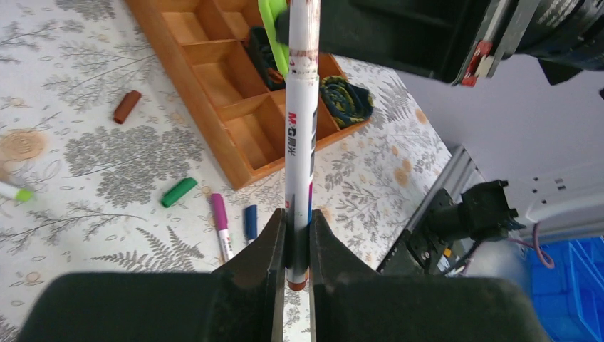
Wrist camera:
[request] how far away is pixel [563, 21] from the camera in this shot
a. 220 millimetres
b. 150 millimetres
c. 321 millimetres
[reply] b
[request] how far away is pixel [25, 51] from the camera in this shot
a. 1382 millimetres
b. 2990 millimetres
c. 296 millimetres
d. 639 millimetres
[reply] c
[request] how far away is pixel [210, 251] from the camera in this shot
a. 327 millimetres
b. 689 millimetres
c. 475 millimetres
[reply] a
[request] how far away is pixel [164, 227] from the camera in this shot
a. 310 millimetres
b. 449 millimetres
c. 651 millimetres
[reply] a
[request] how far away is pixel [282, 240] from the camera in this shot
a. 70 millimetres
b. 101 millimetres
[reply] b
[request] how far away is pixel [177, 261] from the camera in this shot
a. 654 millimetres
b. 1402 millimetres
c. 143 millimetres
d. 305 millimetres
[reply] d
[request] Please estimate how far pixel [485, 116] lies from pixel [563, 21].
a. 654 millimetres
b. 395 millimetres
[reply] a
